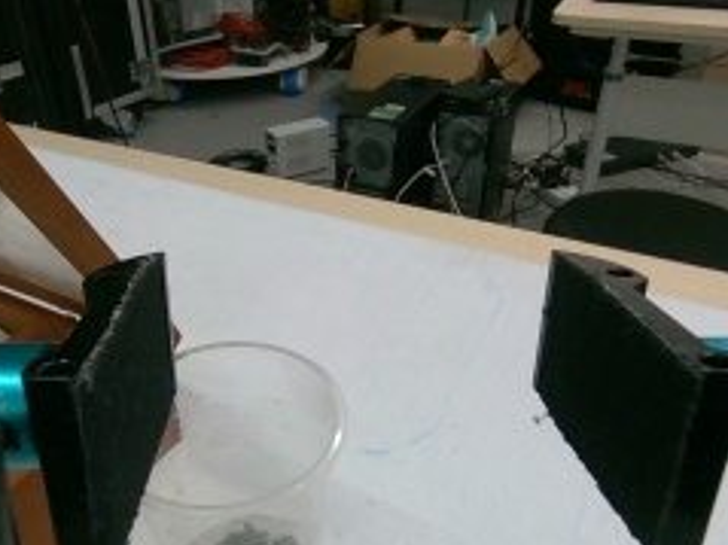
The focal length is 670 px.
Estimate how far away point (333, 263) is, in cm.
43.9
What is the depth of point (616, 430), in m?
0.09
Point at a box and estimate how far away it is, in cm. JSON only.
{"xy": [424, 47], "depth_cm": 239.4}
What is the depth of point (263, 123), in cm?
263.4
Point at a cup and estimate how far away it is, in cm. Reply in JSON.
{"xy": [257, 421], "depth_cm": 23.2}
